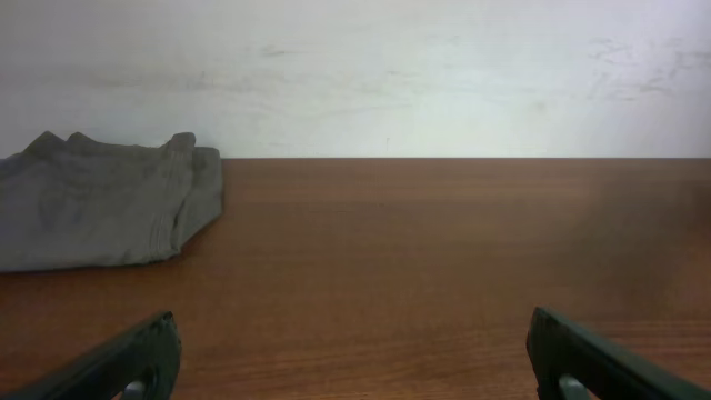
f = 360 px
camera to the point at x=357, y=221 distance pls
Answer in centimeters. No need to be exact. It's 46 cm away.
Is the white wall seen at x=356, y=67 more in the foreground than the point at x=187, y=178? no
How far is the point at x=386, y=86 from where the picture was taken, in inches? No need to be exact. The point at x=386, y=86 sits about 23 in away.
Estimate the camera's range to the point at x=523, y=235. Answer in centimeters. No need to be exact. About 45 cm from the camera.
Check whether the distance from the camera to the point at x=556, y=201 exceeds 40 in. no
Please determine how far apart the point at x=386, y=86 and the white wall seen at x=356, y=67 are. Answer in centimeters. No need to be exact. Looks like 6 cm.
